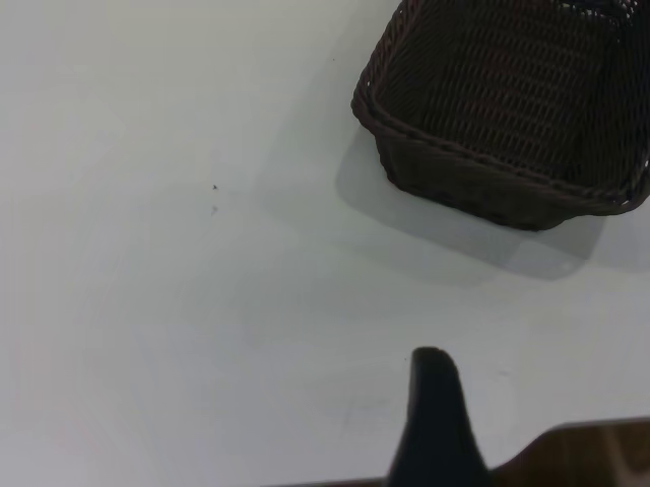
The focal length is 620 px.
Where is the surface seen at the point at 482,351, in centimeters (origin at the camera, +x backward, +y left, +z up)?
(-43.0, -10.4, -7.0)

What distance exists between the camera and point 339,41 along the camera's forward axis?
0.56 meters

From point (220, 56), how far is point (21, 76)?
17.3 cm

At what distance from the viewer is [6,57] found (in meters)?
0.56

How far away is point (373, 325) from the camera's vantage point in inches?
17.33

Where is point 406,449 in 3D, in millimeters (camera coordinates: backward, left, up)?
(-91, -11, -29)

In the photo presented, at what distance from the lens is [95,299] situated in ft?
1.49

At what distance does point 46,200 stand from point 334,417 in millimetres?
282

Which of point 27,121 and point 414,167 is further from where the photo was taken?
point 27,121

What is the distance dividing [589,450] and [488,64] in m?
0.31

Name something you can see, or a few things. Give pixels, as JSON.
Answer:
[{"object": "brown band", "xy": [589, 453]}]

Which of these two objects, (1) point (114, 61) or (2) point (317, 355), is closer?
(2) point (317, 355)

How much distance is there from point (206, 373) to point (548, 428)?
0.23m

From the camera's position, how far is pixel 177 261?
46.6 cm

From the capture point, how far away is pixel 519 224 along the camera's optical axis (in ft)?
1.52

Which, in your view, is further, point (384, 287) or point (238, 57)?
point (238, 57)

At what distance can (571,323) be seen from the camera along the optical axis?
438 mm

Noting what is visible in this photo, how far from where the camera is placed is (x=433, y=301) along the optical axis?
44.7 cm
